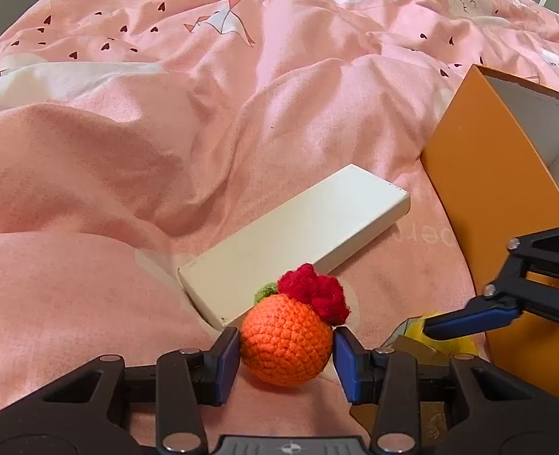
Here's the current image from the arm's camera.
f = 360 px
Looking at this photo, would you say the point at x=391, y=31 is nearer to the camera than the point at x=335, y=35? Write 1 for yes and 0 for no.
0
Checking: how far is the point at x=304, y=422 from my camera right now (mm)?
Close to 149 mm.
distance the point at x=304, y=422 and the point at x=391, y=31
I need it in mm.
Somewhere around 530 mm.
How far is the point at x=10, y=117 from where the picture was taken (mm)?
The camera is 156 mm from the point at x=10, y=117.
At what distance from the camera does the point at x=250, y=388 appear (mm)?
It's roughly 153 mm from the lens.
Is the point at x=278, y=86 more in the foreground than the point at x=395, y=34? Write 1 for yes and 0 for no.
1
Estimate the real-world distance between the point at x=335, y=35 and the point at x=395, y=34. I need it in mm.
Estimated: 128 mm.
